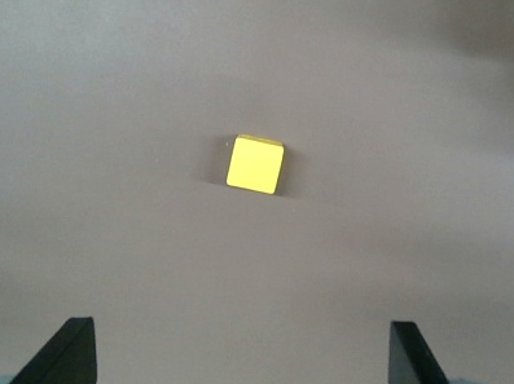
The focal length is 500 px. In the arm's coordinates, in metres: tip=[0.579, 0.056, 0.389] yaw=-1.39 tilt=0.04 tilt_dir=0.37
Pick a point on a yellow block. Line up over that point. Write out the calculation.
Yellow block: at (255, 166)
Going straight down, the gripper lands at: (269, 183)
Error right in the image ≈ -0.013 m
Error up in the image ≈ 0.018 m
Image right, in the arm's axes = (cos(yaw), sin(yaw)) = (cos(-1.39), sin(-1.39)) = (0.180, -0.984)
Image up, in the arm's axes = (-sin(yaw), cos(yaw)) = (0.984, 0.180)
Move = error right × image right + error up × image up = -0.013 × (0.180, -0.984) + 0.018 × (0.984, 0.180) = (0.015, 0.016) m
Goal = tip + move = (0.579, 0.056) + (0.015, 0.016) = (0.594, 0.072) m
Distance to move = √(0.015² + 0.016²) = 0.022 m
Lined up before moving (within 0.02 m)? 0.022 ≥ 0.02, so no
